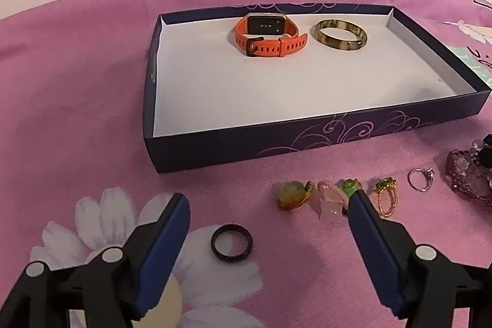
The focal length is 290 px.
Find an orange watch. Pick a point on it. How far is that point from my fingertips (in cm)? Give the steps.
Where the fingertips would meet: pixel (267, 197), depth ≈ 13.1 cm
Orange watch: pixel (254, 22), depth ≈ 30.0 cm
Ahead = object depth - fingertip depth = 30.0 - 13.1 = 16.9 cm
Right of the fingertips ≈ -1.5 cm
Down from the fingertips ≈ -14.2 cm
Straight-line distance = √(ahead² + right² + down²) = √(16.9² + (-1.5)² + (-14.2)²) = 22.1 cm
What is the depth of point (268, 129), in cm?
17.2
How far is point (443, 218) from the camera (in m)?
0.158
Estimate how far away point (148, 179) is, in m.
0.170
